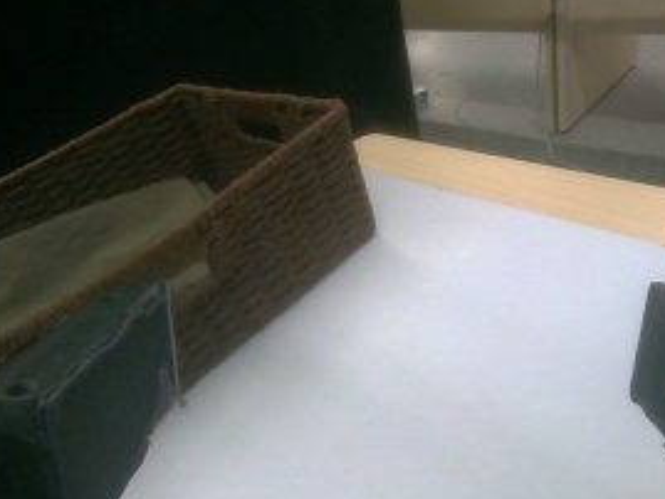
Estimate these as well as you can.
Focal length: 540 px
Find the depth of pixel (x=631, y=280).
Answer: About 35.6 centimetres
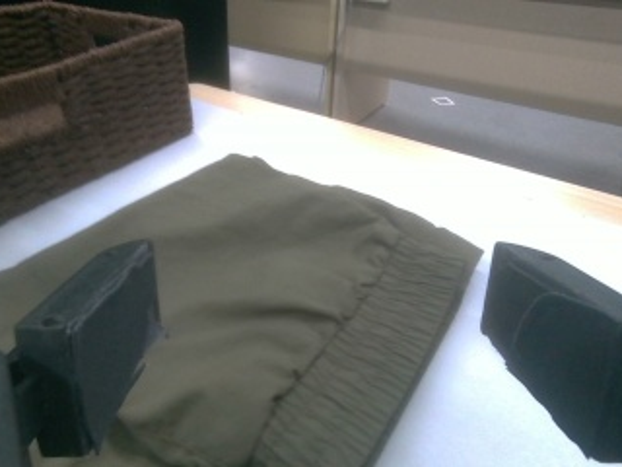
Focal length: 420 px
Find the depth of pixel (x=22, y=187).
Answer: About 35.6 centimetres
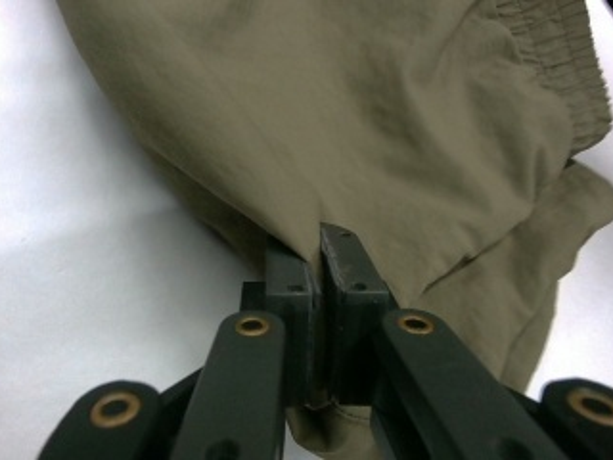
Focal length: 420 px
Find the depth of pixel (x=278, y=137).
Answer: About 17.1 centimetres
